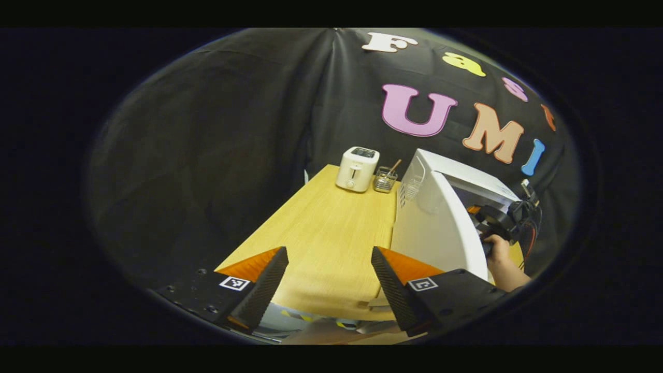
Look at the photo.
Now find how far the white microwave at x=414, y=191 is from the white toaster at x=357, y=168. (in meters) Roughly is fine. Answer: About 0.22 meters
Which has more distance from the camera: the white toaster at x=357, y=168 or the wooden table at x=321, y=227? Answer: The white toaster
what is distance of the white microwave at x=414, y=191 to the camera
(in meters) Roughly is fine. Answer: About 0.45 meters
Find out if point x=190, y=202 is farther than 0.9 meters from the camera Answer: No
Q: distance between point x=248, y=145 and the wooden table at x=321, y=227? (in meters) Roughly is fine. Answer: About 0.39 meters
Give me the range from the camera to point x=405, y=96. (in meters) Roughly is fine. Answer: About 0.57 meters
